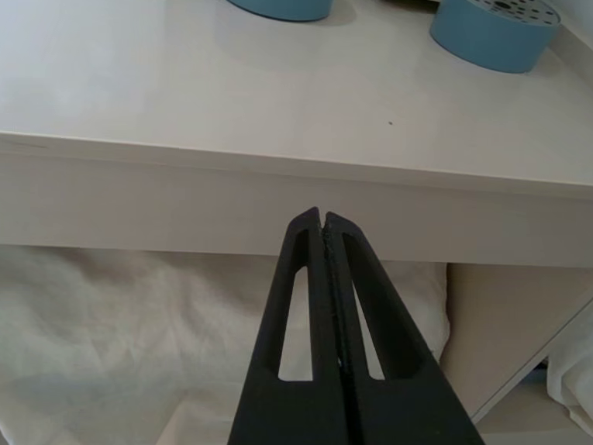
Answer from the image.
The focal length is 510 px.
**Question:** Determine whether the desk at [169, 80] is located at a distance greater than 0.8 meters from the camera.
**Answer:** No

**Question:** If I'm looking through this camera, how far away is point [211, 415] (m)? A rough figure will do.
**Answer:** Roughly 0.67 meters.

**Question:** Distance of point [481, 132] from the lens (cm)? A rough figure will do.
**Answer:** About 42 centimeters.

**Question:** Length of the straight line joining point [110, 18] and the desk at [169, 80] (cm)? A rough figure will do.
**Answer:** Estimated: 10 centimeters.

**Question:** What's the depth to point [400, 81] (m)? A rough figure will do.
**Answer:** About 0.46 meters.

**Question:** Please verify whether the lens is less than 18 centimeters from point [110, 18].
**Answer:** No

